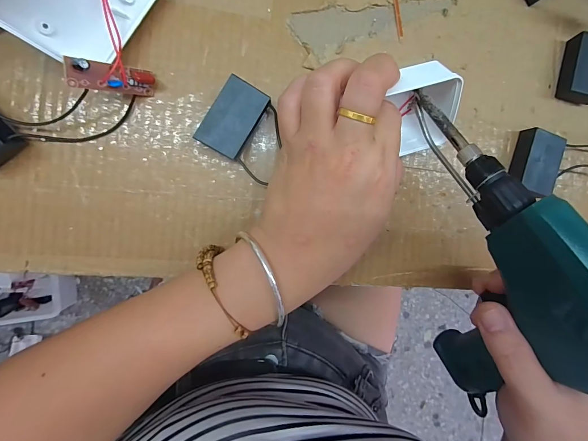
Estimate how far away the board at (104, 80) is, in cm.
18.5
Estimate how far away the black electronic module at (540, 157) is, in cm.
24.4
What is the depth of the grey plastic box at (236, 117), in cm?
20.6
